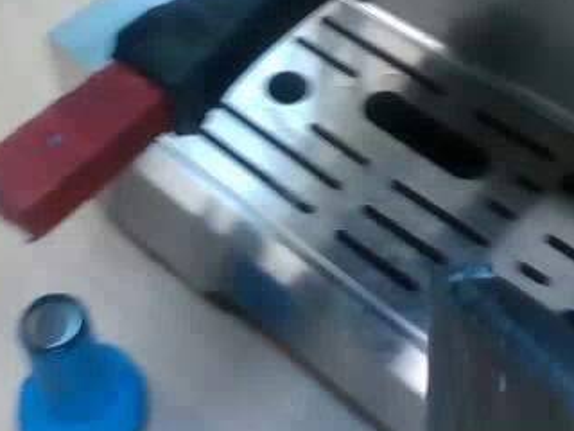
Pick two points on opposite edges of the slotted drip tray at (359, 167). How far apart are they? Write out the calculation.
True span: about 13.3 cm
Edges: (332, 379), (533, 106)
Span in the image = sqrt((533 - 332)^2 + (379 - 106)^2) = 339 px
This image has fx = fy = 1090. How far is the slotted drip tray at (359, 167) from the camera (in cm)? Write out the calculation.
Depth = focal length * true span / span in the image = 1090 * 13.3 / 339 = 42.8 cm
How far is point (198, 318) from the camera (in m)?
0.45
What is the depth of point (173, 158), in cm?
43.6
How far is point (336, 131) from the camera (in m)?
0.43
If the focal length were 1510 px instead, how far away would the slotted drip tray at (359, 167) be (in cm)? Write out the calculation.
Depth = focal length * true span / span in the image = 1510 * 13.3 / 339 = 59.2 cm
